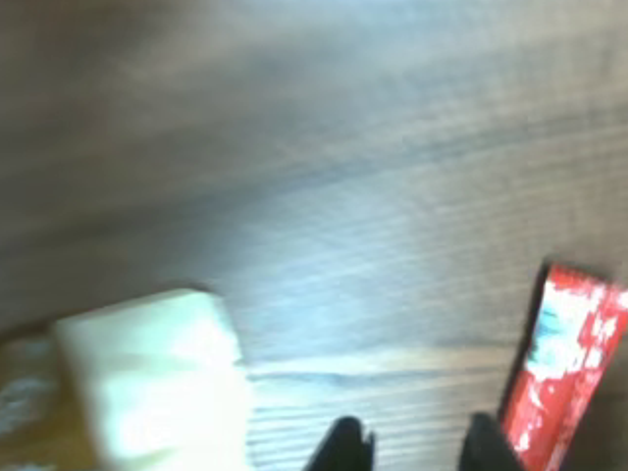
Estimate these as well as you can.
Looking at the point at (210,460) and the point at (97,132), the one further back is the point at (210,460).
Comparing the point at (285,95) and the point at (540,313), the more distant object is the point at (540,313).
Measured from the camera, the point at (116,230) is 20.1 centimeters away.
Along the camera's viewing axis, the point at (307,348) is 22.8 centimeters out.
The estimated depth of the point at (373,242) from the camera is 21.2 centimeters.
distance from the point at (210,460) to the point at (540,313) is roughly 12.9 centimeters
